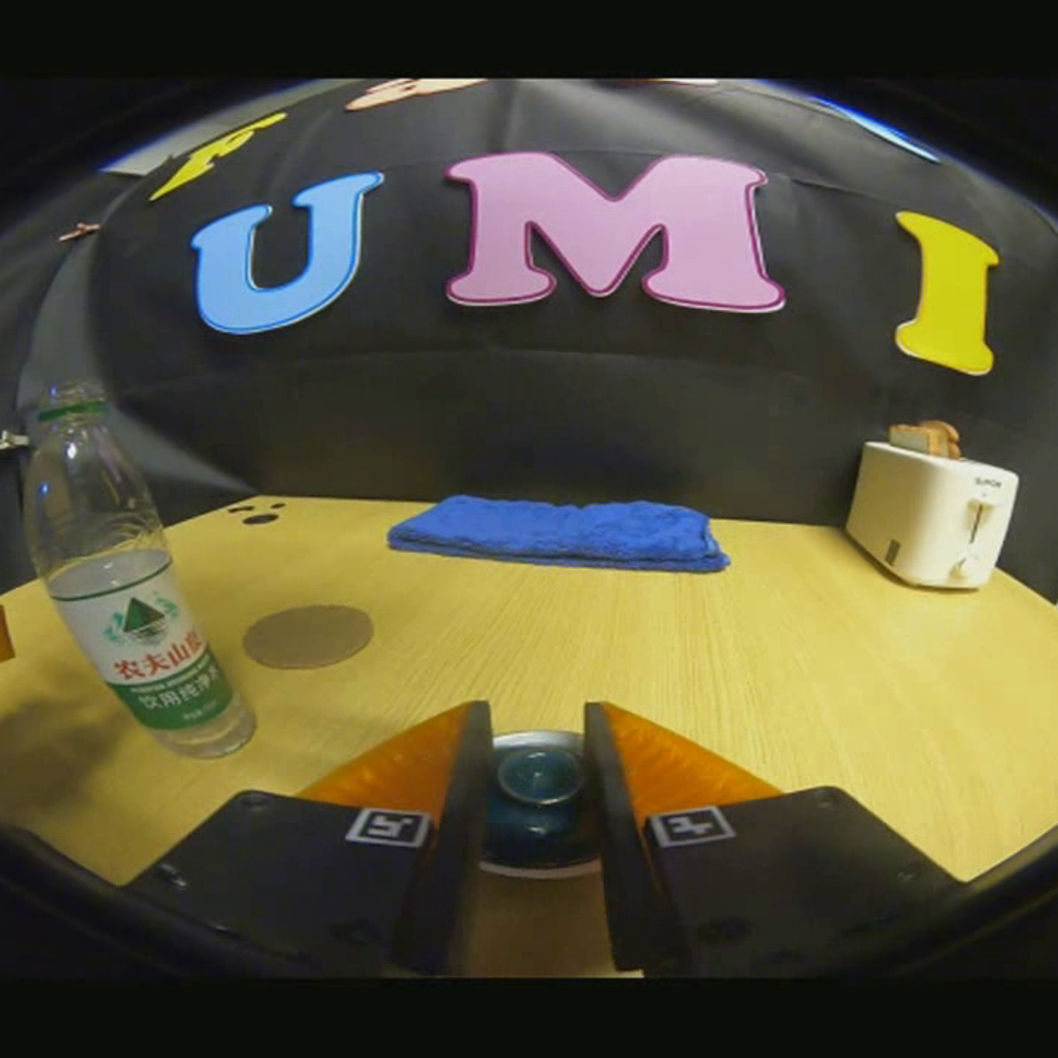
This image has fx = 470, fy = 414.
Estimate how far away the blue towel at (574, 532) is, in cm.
56.8
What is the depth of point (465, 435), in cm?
65.7
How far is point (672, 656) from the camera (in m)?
0.32
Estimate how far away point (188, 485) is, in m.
0.75
